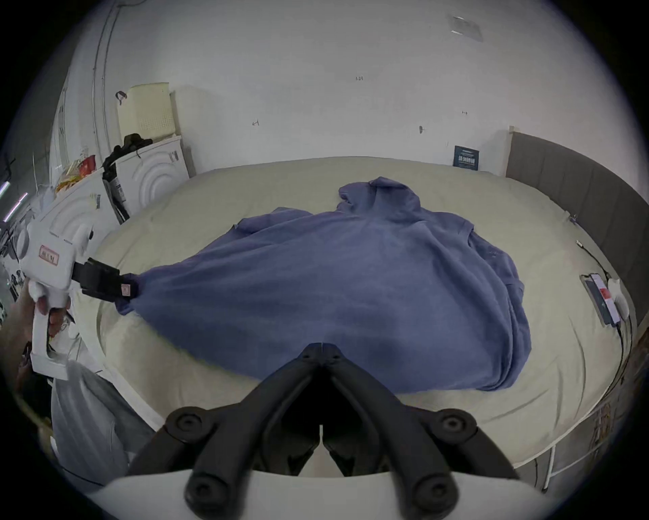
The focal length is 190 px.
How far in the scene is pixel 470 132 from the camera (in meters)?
0.731

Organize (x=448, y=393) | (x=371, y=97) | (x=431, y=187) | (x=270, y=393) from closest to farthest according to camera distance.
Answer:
(x=270, y=393), (x=448, y=393), (x=431, y=187), (x=371, y=97)

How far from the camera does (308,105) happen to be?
0.849 m

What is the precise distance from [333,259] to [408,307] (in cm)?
10.6

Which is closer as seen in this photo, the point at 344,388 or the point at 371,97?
the point at 344,388

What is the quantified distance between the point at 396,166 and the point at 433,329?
2.363 feet

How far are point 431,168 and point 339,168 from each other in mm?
432

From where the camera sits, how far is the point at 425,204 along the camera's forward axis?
0.370 metres

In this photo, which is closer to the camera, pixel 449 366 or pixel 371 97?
pixel 449 366

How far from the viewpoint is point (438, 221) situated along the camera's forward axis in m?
0.300

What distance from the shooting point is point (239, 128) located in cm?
97.6

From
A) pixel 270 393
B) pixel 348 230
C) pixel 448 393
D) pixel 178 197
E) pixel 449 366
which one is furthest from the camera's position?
pixel 178 197

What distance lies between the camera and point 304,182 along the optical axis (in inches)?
21.21

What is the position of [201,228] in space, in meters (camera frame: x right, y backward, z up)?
(-0.270, -0.365, 0.070)

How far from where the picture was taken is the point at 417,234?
0.875 ft

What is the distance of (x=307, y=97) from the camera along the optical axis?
82.1cm

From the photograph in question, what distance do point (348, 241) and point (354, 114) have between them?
97.6 centimetres

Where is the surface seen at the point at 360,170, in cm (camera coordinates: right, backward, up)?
(12.8, -62.7, 31.7)

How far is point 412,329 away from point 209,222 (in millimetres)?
443

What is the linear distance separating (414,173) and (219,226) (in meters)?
0.631

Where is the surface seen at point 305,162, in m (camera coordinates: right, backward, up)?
(-0.095, -0.856, 0.475)

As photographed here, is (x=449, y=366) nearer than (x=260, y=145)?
Yes

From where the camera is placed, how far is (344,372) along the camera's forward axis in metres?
0.076
